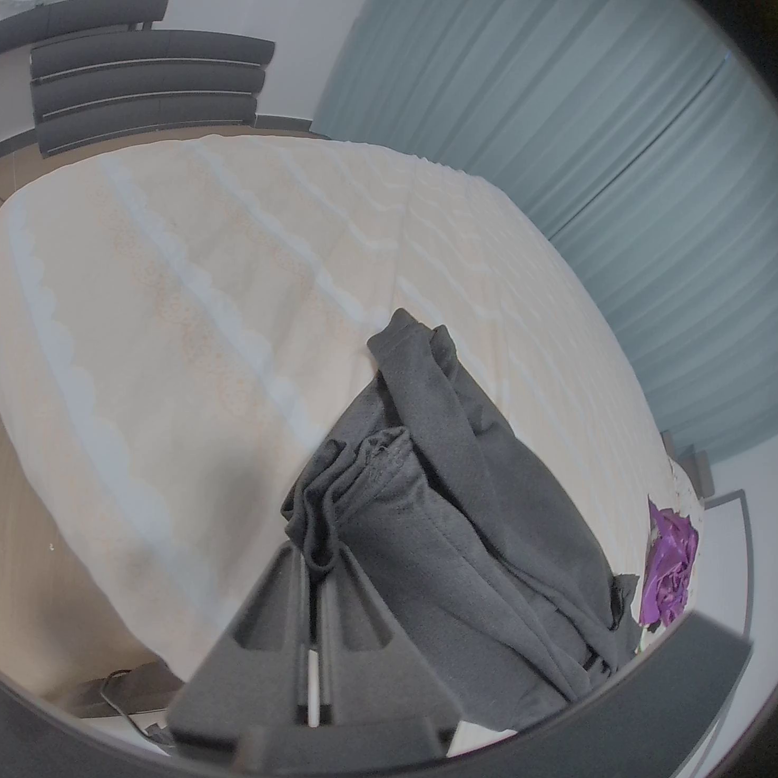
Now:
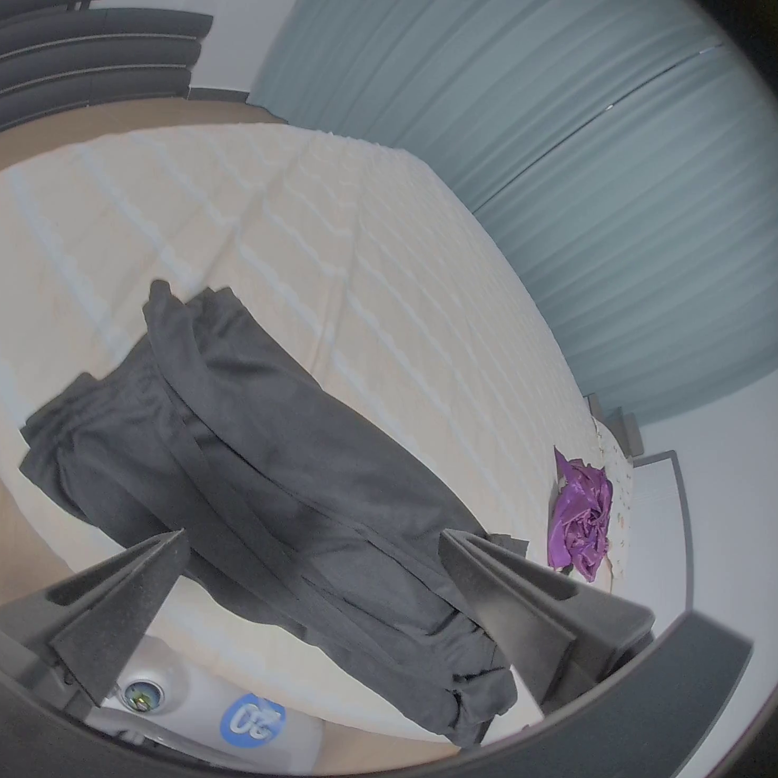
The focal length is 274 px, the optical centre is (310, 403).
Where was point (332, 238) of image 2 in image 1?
[473, 274]
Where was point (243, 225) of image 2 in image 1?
[393, 253]
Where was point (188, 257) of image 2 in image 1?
[348, 286]
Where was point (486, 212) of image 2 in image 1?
[560, 239]
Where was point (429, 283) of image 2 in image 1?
[550, 324]
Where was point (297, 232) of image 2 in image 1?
[443, 265]
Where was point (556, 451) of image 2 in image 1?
[649, 501]
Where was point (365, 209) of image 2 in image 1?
[484, 241]
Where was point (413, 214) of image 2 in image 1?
[516, 246]
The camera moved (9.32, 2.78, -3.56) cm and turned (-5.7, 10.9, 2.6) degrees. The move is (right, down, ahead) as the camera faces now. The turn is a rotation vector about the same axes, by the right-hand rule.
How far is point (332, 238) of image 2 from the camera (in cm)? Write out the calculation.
Same point in image 1: (473, 274)
Lens distortion: too large to triangulate
Depth by eye ~ 30.2 cm
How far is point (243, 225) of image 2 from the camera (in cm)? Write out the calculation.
Same point in image 1: (393, 253)
Lens distortion: too large to triangulate
Depth by eye ~ 24.3 cm
